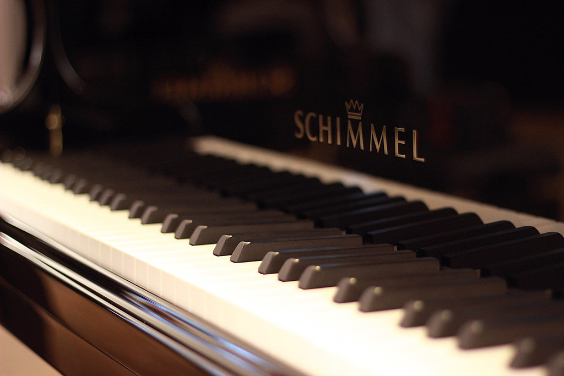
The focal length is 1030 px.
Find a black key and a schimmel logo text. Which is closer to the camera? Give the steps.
Black key: at (432, 305), depth ≈ 57.1 cm
Schimmel logo text: at (356, 133), depth ≈ 83.8 cm
Depths: 57.1 < 83.8
Closer to the camera: black key
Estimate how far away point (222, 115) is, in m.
1.093
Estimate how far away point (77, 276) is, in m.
0.802
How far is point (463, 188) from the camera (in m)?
0.773
